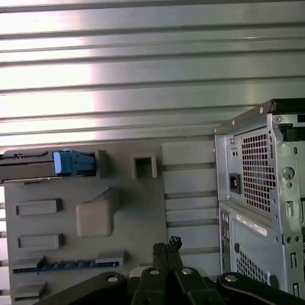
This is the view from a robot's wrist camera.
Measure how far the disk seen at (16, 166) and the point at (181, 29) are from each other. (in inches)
11.4 in
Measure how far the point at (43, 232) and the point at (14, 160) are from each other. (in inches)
7.0 in
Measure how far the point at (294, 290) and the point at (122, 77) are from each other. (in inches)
12.1 in
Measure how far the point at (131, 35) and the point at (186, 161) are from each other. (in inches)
7.6 in
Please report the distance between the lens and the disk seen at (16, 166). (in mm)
198 mm or so.
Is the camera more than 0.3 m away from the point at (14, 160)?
no
